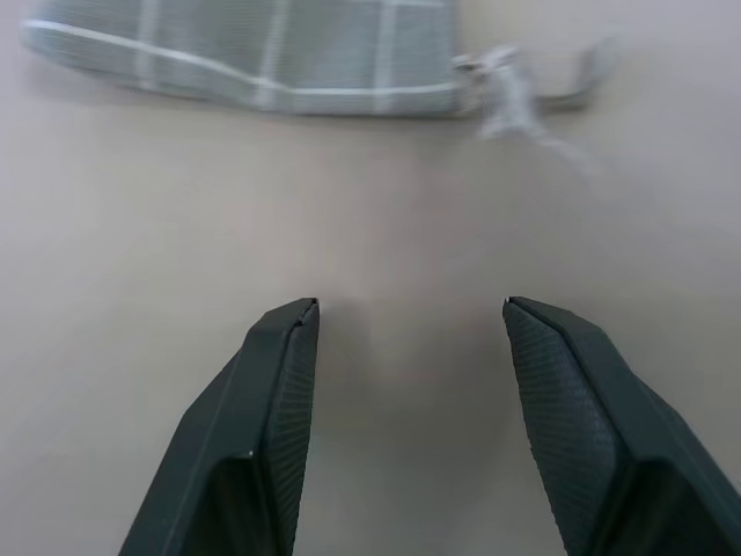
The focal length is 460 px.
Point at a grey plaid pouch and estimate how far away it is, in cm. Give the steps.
Location: (302, 57)
Edges: (49, 57), (452, 57)
Span in the image = 452 - 49 = 403 px
Actual span ≈ 9.4 cm
Distance = focal length * actual span / span in the image = 460 * 9.4 / 403 = 10.7 cm
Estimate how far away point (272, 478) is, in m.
0.061
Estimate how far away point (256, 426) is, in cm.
6.1
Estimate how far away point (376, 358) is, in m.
0.095
